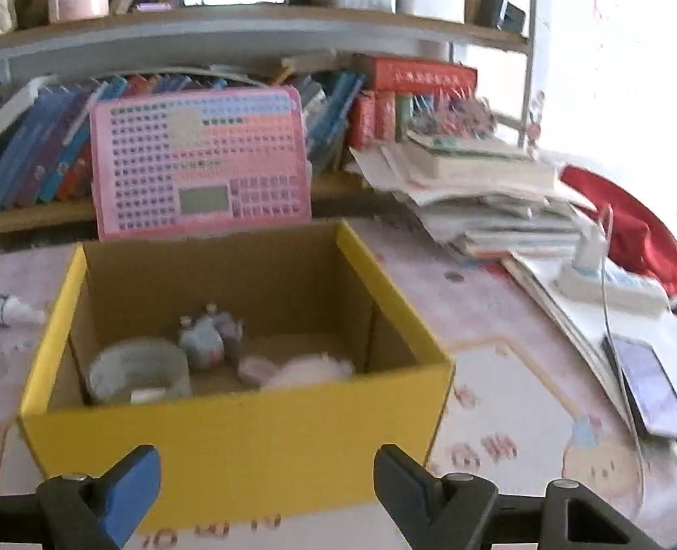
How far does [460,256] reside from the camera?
0.668 metres

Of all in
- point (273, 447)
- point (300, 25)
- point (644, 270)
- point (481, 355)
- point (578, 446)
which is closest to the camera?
point (273, 447)

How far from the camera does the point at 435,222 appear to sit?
2.091ft

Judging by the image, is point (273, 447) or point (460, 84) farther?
point (460, 84)

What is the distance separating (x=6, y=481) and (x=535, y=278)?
2.022 feet

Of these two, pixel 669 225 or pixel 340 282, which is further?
pixel 669 225

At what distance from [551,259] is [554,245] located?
0.024 metres

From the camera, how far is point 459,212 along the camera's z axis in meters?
0.641

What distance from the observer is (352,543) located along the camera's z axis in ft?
0.913

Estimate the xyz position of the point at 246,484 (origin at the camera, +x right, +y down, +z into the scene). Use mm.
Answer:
(-52, 123, 262)

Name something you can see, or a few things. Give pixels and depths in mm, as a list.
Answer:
- small blue figurine (206,337): 399 mm
- phone (651,389): 414 mm
- grey tape roll (138,370): 375 mm
- power strip (613,282): 569 mm

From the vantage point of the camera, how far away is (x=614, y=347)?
471 millimetres

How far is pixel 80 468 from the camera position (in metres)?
0.220

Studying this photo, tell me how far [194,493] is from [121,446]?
5.9 centimetres

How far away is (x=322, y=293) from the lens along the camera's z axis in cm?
46.3

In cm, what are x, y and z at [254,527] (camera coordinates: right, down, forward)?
(-5.1, 16.3, 28.0)

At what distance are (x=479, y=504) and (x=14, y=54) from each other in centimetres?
84.8

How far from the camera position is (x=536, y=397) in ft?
1.387
